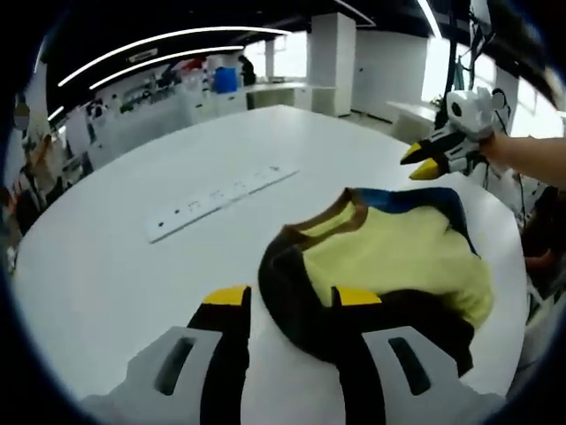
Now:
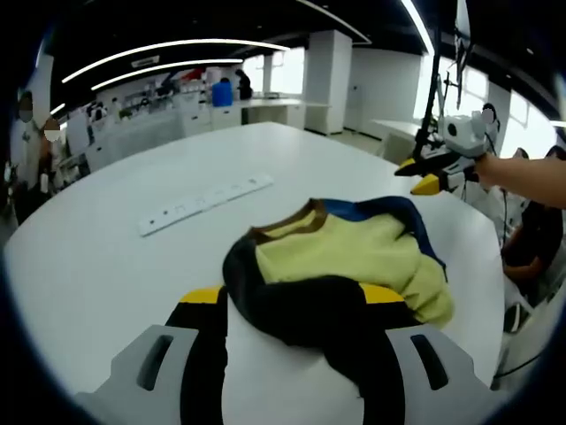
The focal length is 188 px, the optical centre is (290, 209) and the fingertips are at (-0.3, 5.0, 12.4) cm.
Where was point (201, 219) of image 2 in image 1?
[220, 216]
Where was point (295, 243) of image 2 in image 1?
[341, 244]
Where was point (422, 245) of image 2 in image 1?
[467, 239]
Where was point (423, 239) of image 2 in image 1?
[464, 232]
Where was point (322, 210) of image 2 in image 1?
[361, 202]
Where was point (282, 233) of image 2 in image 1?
[322, 231]
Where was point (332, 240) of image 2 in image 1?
[377, 237]
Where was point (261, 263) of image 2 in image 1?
[309, 270]
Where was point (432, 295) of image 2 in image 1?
[480, 293]
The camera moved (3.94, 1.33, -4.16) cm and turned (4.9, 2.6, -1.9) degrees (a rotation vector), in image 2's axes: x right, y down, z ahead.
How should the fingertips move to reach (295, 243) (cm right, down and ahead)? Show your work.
In image 1: (341, 244)
Lens distortion: small
Without the rotation = (341, 244) rotated by (-4.9, -2.6, 1.9) degrees = (331, 262)
Disparity in x = 331 - 295 = 36 px
Pixels from centre = 331 - 290 = 41 px
Depth = (focal length × move right - pixels from centre × move ahead) / disparity = (188 × 3.94 - 41 × (-4.16)) / 36 = (740.72 - (-170.56)) / 36 = 911.28 / 36 = 25.3 cm
Right of the camera = (x - centre x) × depth / focal length = (295 - 290) × 25.3 / 188 = 0.7 cm
Down from the camera = (y - centre y) × depth / focal length = (243 - 209) × 25.3 / 188 = 4.6 cm
Offset = (right, down, depth) - fingertips = (0.7, 4.6, 25.3) - (-0.3, 5.0, 12.4) = (1.0, -0.4, 12.9) cm
Between the fingers? no
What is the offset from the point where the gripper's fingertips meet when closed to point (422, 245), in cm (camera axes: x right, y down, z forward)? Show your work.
In image 1: (467, 239)
Lens distortion: too large to triangulate
Depth by eye ≈ 23.0 cm
Right of the camera ≈ 20.0 cm
Down from the camera ≈ 5.4 cm
Offset = (right, down, depth) - fingertips = (20.0, 5.4, 23.0) - (-0.3, 5.0, 12.4) = (20.3, 0.4, 10.6) cm
Between the fingers? no
